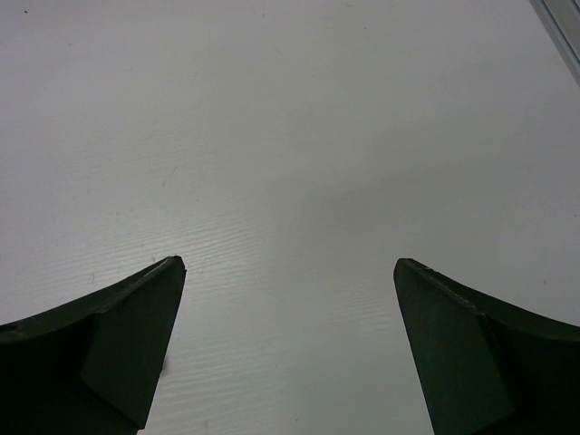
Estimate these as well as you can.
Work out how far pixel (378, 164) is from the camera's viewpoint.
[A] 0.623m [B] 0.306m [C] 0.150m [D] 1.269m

B

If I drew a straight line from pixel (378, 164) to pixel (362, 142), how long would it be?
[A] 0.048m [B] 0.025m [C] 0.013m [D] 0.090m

B

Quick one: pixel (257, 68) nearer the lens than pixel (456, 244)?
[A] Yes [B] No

B

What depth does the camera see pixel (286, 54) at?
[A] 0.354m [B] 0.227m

A

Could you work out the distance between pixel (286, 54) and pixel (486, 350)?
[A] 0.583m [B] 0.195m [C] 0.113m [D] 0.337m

D

